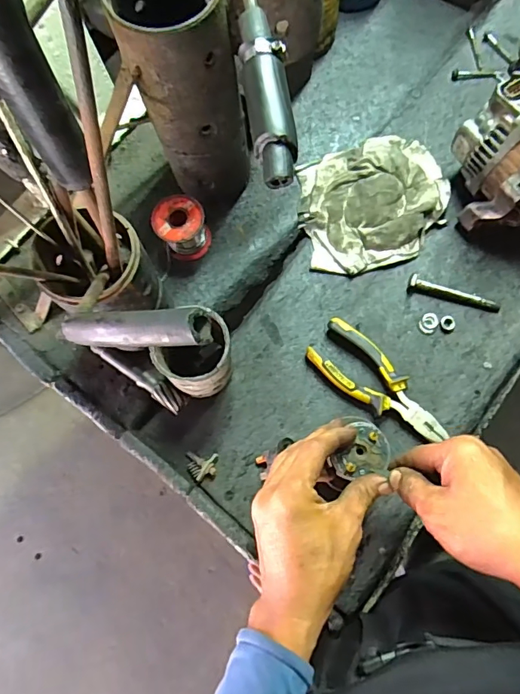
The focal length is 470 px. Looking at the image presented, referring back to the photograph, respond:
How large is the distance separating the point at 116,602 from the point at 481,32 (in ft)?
4.609

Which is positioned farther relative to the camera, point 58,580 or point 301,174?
point 58,580

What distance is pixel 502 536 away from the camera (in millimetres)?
298

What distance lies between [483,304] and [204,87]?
359 mm

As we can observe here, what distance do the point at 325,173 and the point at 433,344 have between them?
23.5cm

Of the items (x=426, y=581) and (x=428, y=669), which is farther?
(x=426, y=581)

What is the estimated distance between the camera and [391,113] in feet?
1.866

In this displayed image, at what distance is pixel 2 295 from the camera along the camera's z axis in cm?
53.1

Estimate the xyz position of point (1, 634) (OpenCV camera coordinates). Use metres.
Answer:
(-0.653, 0.726, 1.249)

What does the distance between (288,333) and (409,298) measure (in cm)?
14.2

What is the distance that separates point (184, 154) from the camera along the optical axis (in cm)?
46.7

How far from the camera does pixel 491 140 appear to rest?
458 mm

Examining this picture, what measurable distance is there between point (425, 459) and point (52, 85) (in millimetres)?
349

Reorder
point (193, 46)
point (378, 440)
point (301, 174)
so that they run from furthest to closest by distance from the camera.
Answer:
point (301, 174), point (378, 440), point (193, 46)

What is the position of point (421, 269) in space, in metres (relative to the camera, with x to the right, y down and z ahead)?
(0.186, -0.089, 0.532)

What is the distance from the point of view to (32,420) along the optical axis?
1370 mm

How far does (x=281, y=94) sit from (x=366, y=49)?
0.381m

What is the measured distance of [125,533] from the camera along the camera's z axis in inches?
49.64

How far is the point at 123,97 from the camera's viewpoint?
38.2cm

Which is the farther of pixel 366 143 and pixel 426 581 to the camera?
pixel 366 143

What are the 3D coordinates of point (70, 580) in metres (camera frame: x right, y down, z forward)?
(-0.496, 0.611, 1.280)

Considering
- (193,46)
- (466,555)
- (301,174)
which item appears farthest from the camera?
(301,174)

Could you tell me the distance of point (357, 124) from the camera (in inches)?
22.29
